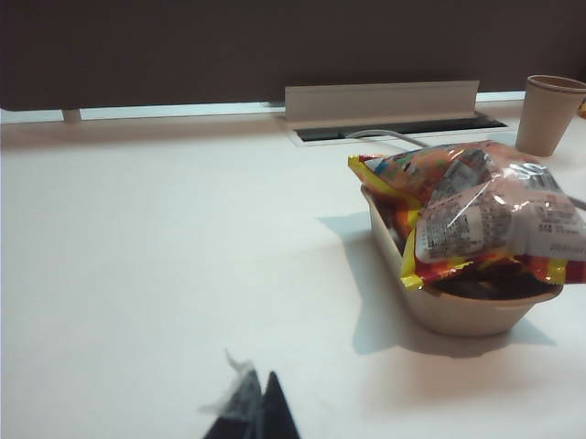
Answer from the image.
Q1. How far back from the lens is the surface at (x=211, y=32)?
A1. 610 mm from the camera.

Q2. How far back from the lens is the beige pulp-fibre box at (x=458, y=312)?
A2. 273 mm from the camera.

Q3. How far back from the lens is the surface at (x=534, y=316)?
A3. 323 mm from the camera.

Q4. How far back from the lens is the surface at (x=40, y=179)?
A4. 472 mm from the camera.

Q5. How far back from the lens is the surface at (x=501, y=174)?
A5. 272 mm from the camera.

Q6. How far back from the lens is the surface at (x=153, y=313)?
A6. 305 mm from the camera.

